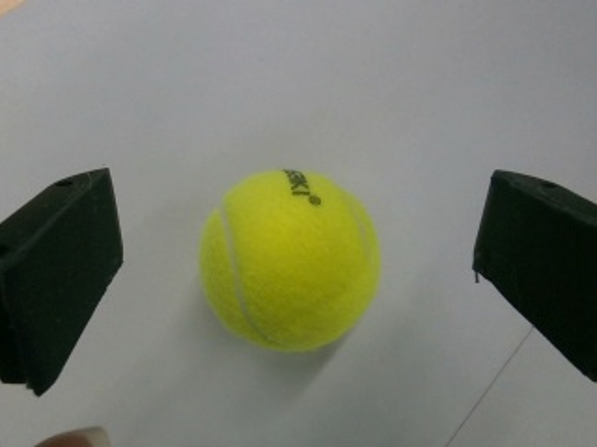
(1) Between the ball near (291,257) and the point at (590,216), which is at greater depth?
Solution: ball near (291,257)
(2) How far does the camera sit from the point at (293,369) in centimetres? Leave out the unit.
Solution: 17.1
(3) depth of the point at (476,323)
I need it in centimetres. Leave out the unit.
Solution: 19.0
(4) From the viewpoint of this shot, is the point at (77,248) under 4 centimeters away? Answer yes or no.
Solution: no
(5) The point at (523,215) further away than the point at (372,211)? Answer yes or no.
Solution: no
